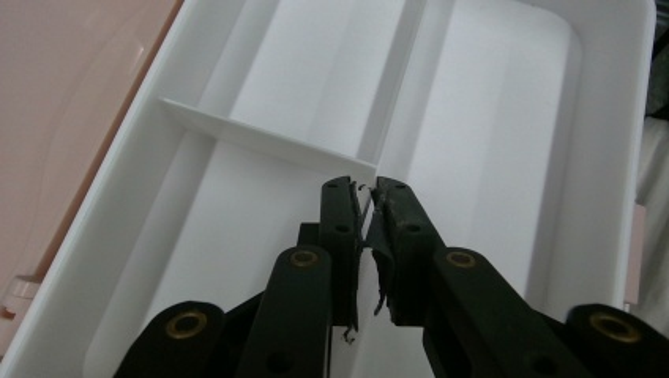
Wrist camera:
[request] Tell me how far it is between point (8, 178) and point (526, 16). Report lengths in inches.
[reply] About 9.7 inches.
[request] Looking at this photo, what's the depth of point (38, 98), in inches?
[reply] About 6.0 inches.
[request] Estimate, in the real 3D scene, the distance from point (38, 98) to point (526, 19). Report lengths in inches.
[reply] About 9.1 inches.
